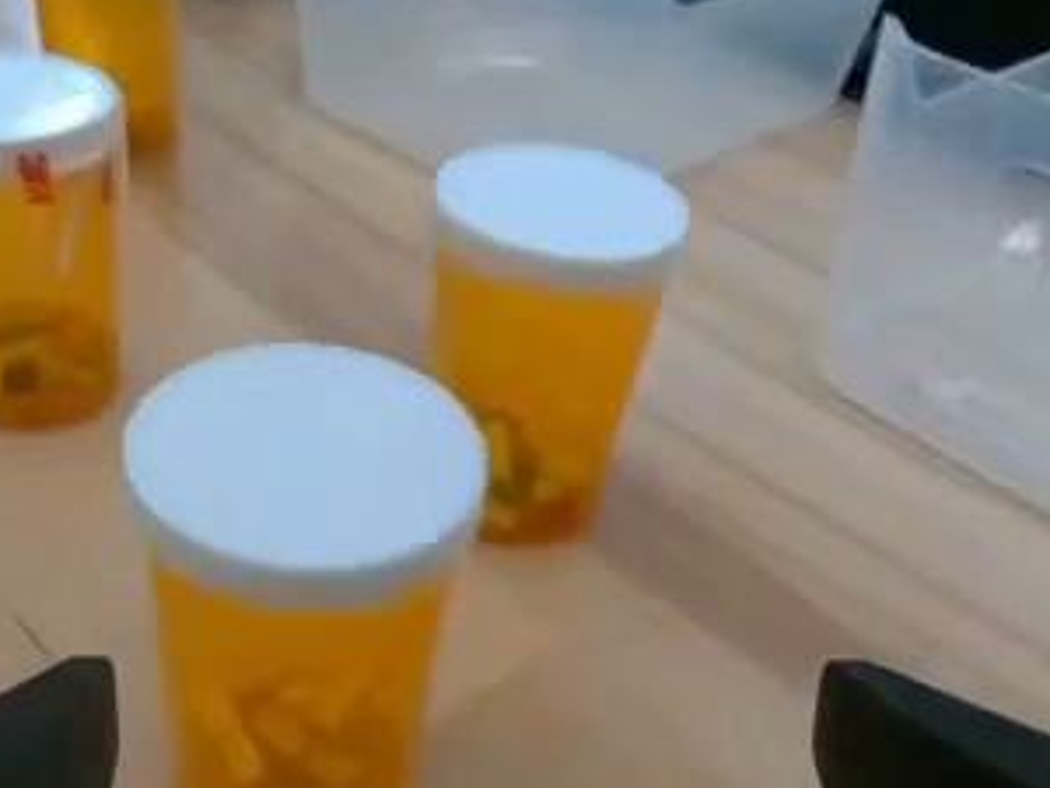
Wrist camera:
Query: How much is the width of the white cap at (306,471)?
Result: 43 millimetres.
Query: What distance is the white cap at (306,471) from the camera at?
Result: 136 millimetres.
